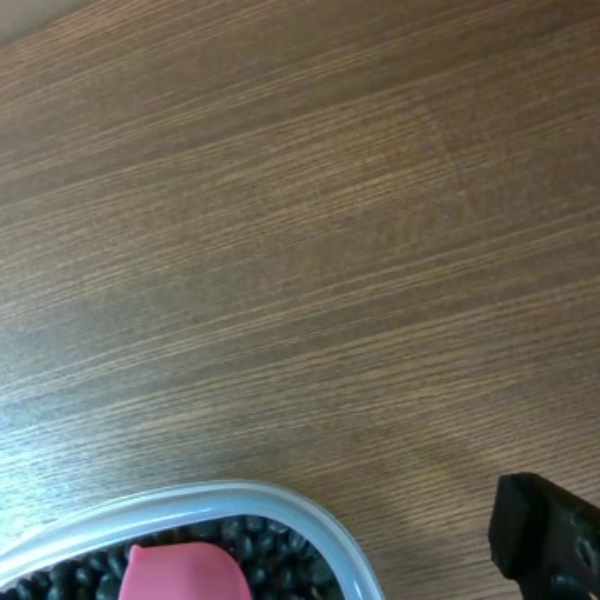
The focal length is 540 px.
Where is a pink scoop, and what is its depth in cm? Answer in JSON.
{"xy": [182, 572], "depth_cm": 18.5}
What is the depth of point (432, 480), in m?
0.229
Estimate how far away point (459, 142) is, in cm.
25.9
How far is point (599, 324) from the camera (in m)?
0.227
